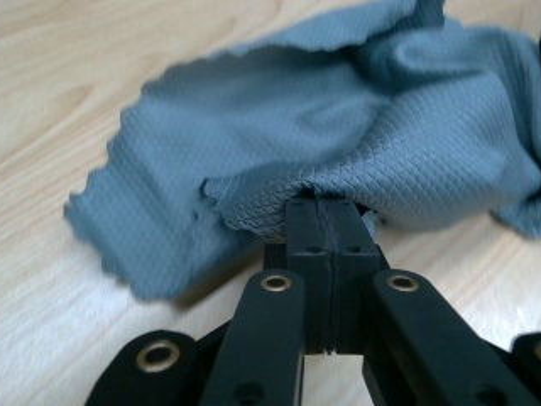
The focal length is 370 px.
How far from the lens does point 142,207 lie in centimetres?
12.8

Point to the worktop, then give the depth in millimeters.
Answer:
(16, 109), 160 millimeters

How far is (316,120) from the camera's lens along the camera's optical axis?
160 millimetres

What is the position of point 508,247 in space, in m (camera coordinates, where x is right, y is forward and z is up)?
(0.099, 0.150, -0.019)

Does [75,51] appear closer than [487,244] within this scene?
No

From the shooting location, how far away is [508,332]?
0.436 feet

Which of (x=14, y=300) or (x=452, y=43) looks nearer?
(x=14, y=300)

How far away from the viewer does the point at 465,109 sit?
117 millimetres

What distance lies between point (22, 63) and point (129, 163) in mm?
83

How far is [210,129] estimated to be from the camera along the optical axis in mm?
152

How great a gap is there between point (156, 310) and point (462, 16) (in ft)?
0.78

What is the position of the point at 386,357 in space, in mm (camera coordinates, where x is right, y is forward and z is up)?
(21, 66, -28)

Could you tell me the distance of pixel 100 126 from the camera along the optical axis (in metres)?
0.16

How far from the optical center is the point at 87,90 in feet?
0.55

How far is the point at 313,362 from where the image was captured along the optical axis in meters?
0.12

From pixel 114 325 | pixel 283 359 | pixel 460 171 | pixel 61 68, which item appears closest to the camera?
pixel 283 359

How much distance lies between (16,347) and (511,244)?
18.7 centimetres

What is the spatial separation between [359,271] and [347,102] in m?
0.11

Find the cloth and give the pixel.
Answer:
[362, 134]
